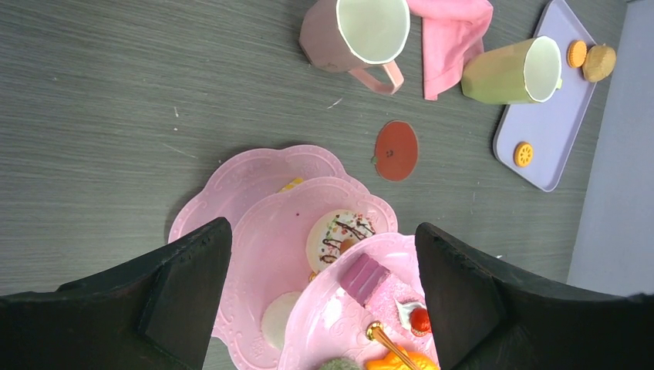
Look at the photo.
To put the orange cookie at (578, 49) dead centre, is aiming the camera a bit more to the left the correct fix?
no
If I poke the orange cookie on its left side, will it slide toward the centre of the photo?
no
